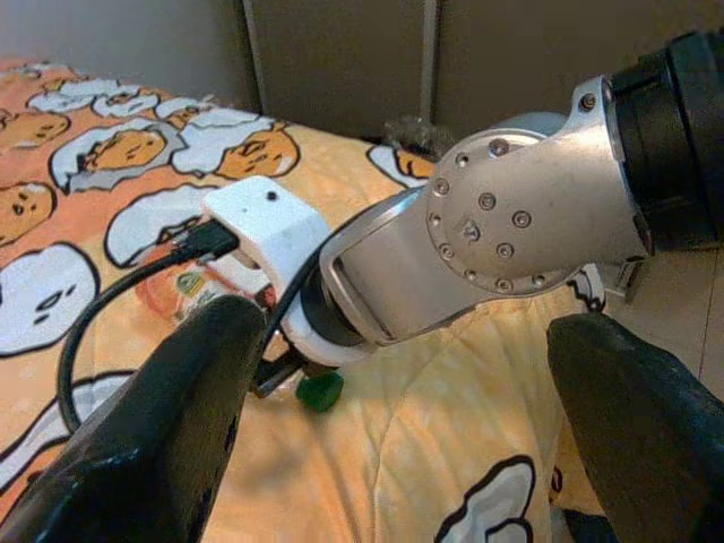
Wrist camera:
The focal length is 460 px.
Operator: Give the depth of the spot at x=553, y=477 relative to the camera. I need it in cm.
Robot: 33.9 centimetres
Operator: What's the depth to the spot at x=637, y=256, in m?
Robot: 0.137 metres
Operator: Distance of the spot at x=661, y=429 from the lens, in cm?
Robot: 6.6 centimetres
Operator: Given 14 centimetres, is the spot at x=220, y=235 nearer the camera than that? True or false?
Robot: false
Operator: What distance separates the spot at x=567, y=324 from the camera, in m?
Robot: 0.096 metres
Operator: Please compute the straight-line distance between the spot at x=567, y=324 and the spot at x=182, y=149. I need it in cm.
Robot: 58.7 centimetres
